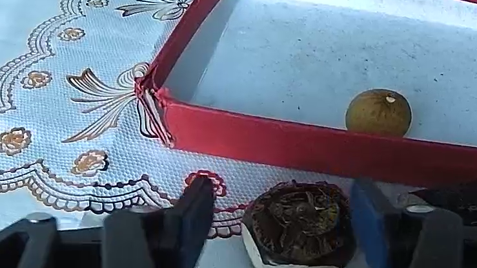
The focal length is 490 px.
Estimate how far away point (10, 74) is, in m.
0.250
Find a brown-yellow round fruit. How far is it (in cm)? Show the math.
Position in the image: (375, 111)
Edges: (348, 108), (411, 115)
Span in pixels = √((411 - 348)² + (115 - 108)²) = 63 px
Actual span ≈ 3.0 cm
Distance from the camera = focal length · actual span / span in pixels = 490 · 3.0 / 63 = 23.3 cm
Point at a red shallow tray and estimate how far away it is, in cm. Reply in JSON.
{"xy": [232, 134], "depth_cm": 20.1}
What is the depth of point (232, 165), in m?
0.218
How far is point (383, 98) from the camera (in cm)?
22.3
